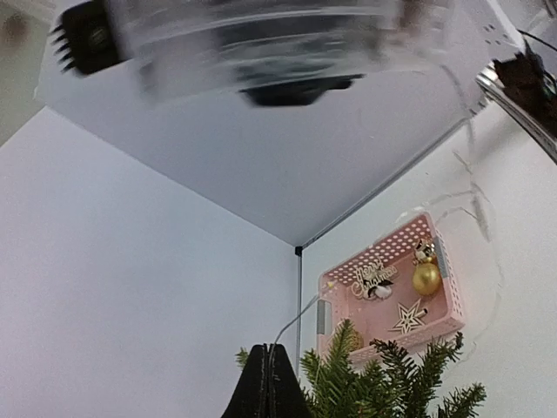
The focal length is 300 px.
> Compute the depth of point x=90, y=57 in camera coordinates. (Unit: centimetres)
about 10.8 centimetres
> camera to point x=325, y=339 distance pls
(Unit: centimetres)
about 55.6 centimetres
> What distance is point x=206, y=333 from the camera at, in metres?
about 0.617 metres
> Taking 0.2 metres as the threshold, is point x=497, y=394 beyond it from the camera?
yes
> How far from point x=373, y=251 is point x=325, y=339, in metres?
about 0.205 metres
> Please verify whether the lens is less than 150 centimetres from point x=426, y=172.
yes
